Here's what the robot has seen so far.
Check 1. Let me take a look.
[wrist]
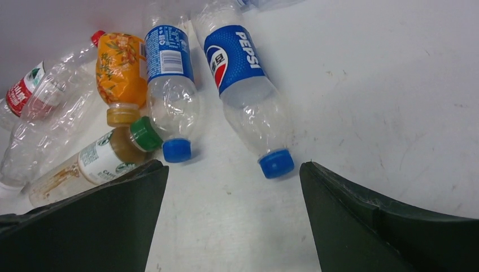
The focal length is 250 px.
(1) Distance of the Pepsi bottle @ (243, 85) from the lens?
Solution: roughly 242 millimetres
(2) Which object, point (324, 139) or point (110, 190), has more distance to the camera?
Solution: point (324, 139)
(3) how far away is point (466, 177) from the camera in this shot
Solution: roughly 200 millimetres
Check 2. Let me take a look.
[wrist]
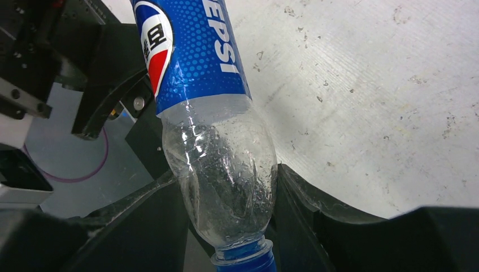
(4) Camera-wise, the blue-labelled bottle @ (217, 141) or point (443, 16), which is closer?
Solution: the blue-labelled bottle @ (217, 141)
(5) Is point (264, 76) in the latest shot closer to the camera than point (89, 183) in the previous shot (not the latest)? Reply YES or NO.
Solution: NO
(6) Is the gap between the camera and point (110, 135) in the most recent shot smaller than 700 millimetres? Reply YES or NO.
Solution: YES
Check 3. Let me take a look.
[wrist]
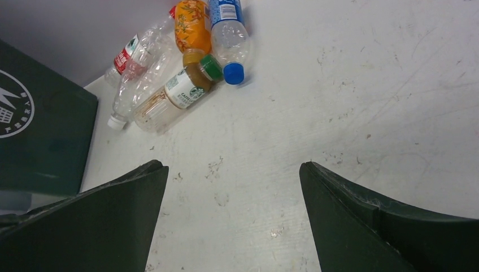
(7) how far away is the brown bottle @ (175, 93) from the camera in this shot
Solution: roughly 389 millimetres
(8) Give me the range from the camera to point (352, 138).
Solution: roughly 267 millimetres
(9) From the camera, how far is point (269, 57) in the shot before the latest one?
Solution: roughly 397 millimetres
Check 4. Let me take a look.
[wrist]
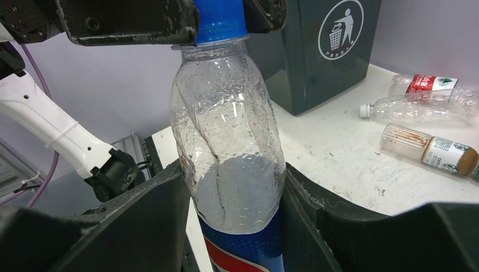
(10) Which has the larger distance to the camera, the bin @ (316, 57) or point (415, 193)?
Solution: the bin @ (316, 57)
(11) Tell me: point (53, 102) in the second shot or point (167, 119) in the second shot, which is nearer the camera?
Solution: point (167, 119) in the second shot
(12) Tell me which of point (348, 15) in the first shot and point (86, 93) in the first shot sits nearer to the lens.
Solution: point (348, 15) in the first shot
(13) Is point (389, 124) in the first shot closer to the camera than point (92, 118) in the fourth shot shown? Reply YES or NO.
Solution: YES
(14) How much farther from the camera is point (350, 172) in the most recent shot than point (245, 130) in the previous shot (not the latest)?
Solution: 144 millimetres
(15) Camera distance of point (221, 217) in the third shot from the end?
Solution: roughly 106 millimetres
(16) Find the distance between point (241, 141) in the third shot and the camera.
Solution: roughly 344 millimetres
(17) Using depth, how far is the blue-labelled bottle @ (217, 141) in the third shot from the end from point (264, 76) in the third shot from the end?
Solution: roughly 313 millimetres
